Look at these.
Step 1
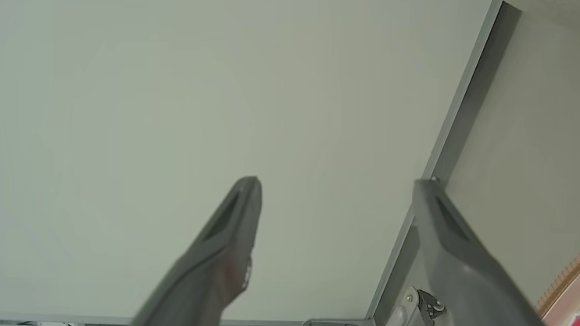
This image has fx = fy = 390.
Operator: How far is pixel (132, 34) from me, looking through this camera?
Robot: 60.9 centimeters.
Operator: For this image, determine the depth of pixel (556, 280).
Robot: 36.1 centimeters.
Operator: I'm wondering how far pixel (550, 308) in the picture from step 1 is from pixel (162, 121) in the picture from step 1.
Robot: 62.1 centimeters.
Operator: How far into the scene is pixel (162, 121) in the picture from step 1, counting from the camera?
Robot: 68.1 centimeters.
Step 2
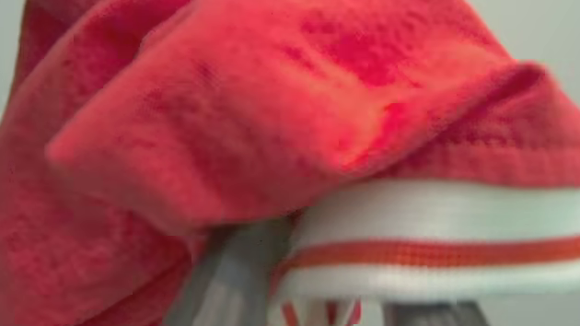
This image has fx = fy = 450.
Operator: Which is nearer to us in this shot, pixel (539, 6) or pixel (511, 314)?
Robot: Pixel (539, 6).
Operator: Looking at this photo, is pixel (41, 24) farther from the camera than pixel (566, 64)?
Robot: No.
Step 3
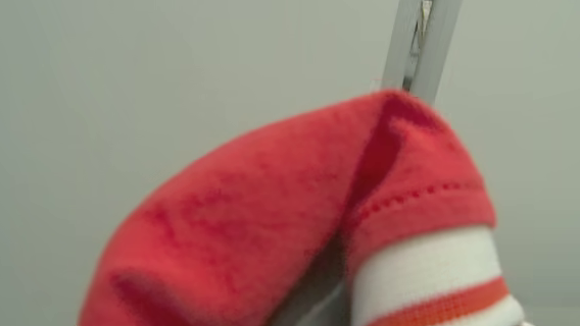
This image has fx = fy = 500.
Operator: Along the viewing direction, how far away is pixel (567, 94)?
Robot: 73.8 centimeters.
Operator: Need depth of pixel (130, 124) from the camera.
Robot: 67.6 centimeters.
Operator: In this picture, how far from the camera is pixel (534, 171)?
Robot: 77.4 centimeters.
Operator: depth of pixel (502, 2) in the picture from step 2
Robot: 52.6 centimeters.
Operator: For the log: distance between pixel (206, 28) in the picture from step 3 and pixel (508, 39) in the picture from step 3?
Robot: 42.6 centimeters.
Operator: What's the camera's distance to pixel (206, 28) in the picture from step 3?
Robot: 64.8 centimeters.
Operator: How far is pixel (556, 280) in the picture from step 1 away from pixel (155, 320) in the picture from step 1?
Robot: 42.2 centimeters.
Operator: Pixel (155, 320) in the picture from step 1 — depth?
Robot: 7.1 centimeters.
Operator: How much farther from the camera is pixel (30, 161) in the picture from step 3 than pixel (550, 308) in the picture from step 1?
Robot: 30.1 centimeters.
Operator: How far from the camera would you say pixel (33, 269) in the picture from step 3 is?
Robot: 72.4 centimeters.
